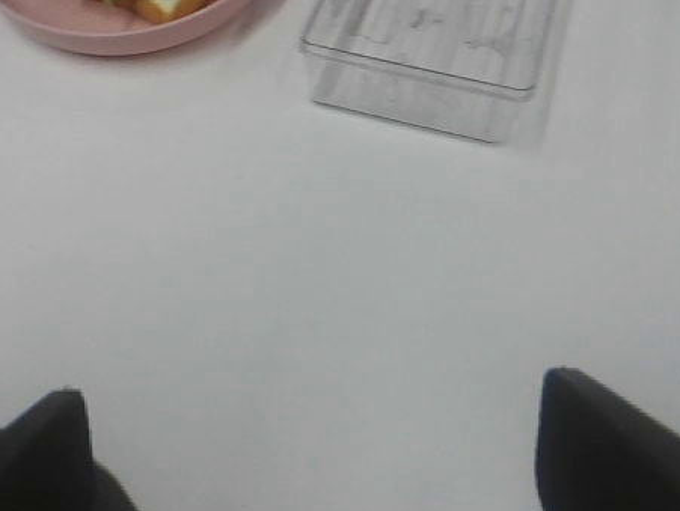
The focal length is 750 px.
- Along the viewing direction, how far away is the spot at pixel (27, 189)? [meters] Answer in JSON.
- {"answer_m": 0.417}
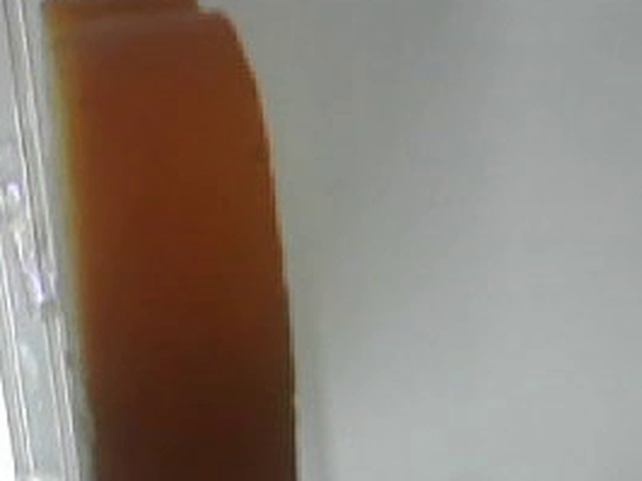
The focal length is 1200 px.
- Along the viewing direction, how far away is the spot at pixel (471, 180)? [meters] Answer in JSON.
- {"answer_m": 0.248}
